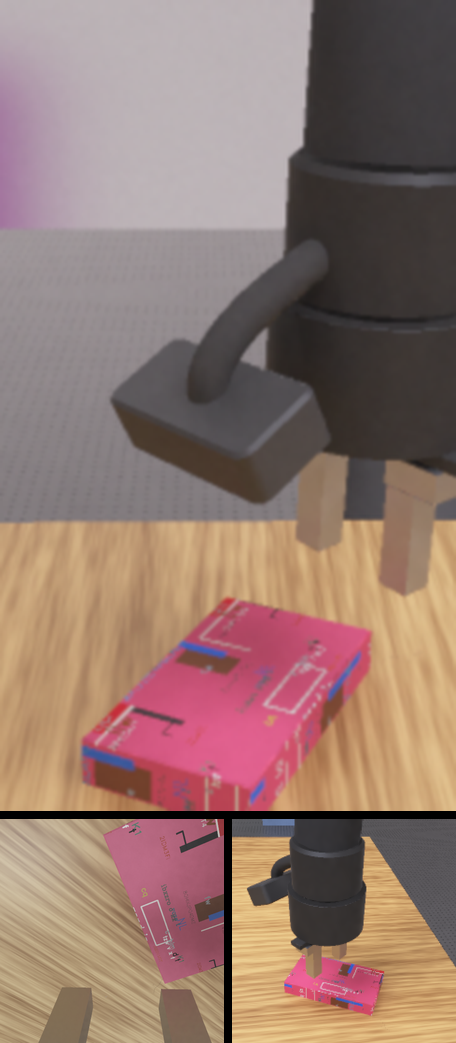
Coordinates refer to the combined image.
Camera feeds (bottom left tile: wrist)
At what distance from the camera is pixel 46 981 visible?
0.20 m

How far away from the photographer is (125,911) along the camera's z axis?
0.527 feet

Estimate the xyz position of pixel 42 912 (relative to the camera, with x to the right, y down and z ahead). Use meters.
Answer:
(-0.057, -0.016, 0.164)

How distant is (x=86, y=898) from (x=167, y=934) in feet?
0.23

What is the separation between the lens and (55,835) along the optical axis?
138 millimetres

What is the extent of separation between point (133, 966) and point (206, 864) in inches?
4.30

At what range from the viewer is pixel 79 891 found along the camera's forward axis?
0.15m

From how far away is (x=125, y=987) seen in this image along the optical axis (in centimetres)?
19.8

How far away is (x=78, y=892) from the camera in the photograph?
0.15 metres

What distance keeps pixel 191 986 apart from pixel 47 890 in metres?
0.17

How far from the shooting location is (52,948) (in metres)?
0.18

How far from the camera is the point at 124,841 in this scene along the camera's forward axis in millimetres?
118

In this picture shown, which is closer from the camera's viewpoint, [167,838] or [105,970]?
[167,838]

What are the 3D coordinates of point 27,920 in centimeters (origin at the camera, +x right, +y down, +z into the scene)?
(-7.2, -0.9, 16.8)

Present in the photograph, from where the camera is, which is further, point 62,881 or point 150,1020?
point 150,1020

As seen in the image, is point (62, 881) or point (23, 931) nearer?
point (62, 881)

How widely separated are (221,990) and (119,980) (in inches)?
4.28
